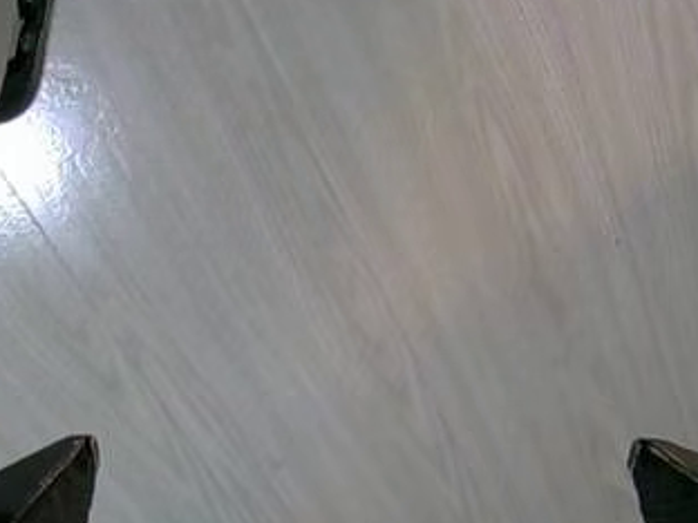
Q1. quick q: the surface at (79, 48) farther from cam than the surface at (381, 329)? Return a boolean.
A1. False

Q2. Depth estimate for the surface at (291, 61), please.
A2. 0.59 m

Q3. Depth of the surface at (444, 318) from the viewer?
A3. 0.68 m

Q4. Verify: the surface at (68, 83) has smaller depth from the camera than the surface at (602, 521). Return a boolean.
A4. True

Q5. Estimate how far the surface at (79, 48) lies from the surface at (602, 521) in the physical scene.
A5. 0.56 m

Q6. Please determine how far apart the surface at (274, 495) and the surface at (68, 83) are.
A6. 0.35 m

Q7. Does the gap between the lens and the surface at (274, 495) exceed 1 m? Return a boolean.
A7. False

